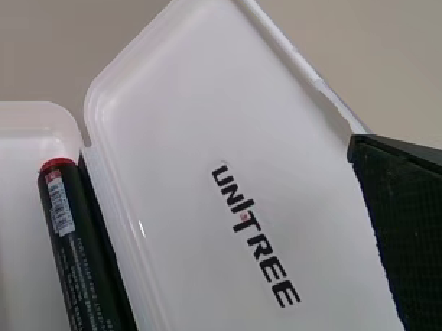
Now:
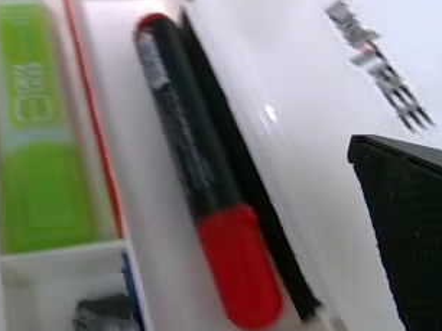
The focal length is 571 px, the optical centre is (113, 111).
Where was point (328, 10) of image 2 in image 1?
[214, 173]
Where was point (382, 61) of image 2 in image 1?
[257, 230]
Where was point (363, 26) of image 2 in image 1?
[242, 194]
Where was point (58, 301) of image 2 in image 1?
out of view
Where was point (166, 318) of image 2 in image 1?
out of view
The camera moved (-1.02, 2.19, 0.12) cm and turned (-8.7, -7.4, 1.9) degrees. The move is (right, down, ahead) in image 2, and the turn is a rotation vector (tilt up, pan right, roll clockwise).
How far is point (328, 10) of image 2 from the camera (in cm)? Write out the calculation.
Same point in image 1: (214, 173)
Lens distortion: small
With the camera's turn undone = (214, 173) rotated by (8.7, 7.4, -1.9) degrees = (292, 82)
Disparity in y = 82 − 10 = 72 px
Pixels from centre = 82 − 111 = -29 px
Depth = (focal length × move down − pixels from centre × move ahead) ÷ disparity = (571 × 2.19 − (-29) × 0.12) ÷ 72 = (1250.49 − (-3.48)) ÷ 72 = 1253.97 ÷ 72 = 17.4 cm
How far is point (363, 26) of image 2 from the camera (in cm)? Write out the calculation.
Same point in image 1: (242, 194)
Lens distortion: small
With the camera's turn undone = (242, 194) rotated by (8.7, 7.4, -1.9) degrees = (322, 102)
Disparity in y = 102 − 26 = 76 px
Pixels from centre = 102 − 111 = -9 px
Depth = (focal length × move down − pixels from centre × move ahead) ÷ disparity = (571 × 2.19 − (-9) × 0.12) ÷ 76 = (1250.49 − (-1.08)) ÷ 76 = 1251.57 ÷ 76 = 16.5 cm
